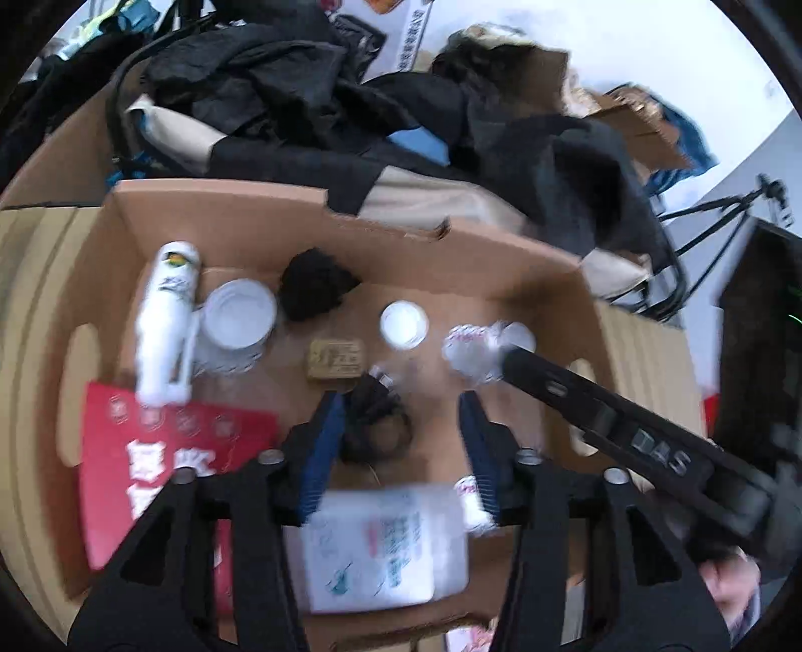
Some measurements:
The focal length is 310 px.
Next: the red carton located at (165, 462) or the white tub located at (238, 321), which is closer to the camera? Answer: Pretty sure it's the red carton.
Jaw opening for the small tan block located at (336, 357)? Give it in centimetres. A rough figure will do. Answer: About 2cm, judging by the image.
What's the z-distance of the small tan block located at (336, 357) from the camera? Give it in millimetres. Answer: 168mm from the camera.
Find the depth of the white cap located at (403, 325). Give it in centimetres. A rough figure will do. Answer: Approximately 19cm.
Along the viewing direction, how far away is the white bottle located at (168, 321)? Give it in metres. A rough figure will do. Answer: I'd say 0.11m.
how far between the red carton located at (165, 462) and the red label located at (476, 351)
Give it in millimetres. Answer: ~201mm
